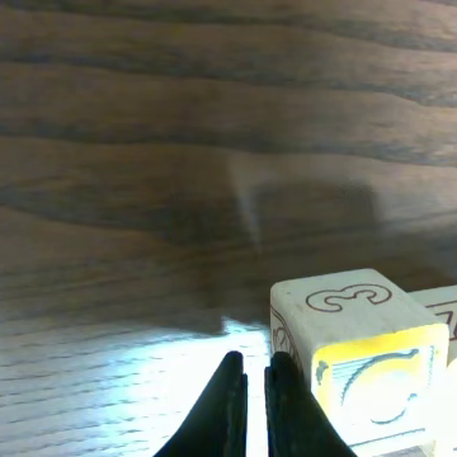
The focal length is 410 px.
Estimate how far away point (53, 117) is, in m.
0.08
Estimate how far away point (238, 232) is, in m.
0.10
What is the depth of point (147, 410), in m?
0.11
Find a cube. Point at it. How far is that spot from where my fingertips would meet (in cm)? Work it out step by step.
Where the fingertips would meet: at (248, 375), depth: about 9.5 cm
Cube: at (364, 338), depth: about 7.9 cm
Ahead = object depth - fingertip depth = 7.9 - 9.5 = -1.6 cm
Right of the fingertips: about 2.2 cm
Down from the fingertips: about -1.3 cm
Distance = sqrt(ahead^2 + right^2 + down^2) = sqrt((-1.6)^2 + 2.2^2 + (-1.3)^2) = 3.0 cm
